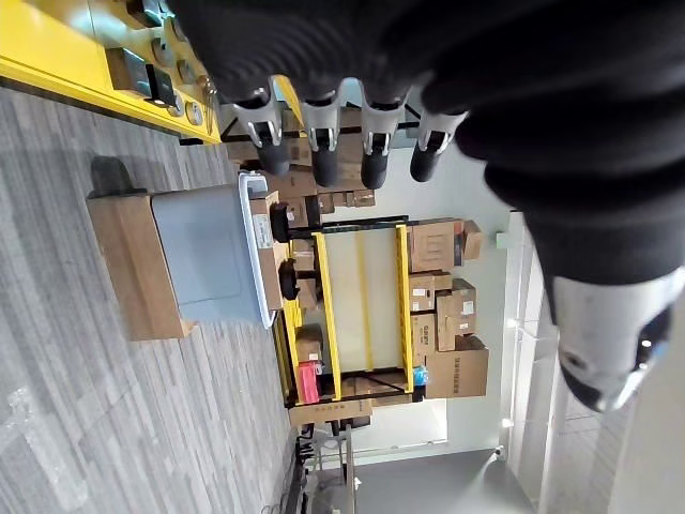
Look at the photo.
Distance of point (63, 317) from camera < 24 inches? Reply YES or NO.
NO

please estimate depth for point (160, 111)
Point (160, 111) sits about 39.2 inches away.

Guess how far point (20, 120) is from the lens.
Its depth is about 28.8 inches.

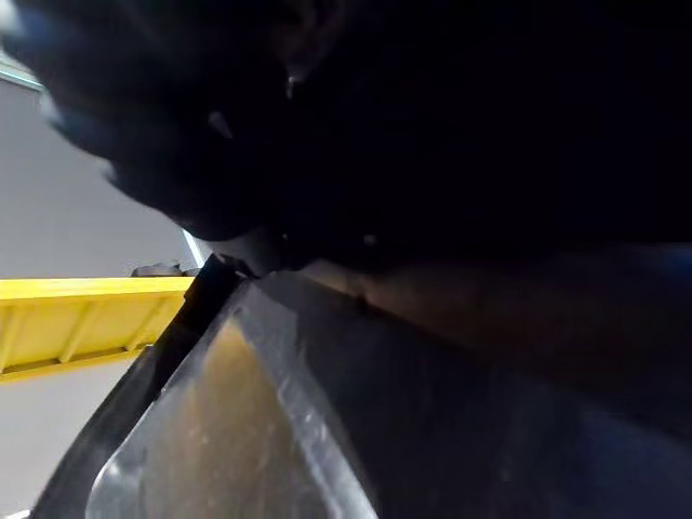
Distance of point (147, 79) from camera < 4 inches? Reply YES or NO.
YES

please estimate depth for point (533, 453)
Point (533, 453) sits about 4.9 inches away.

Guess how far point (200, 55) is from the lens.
Its depth is about 2.8 inches.

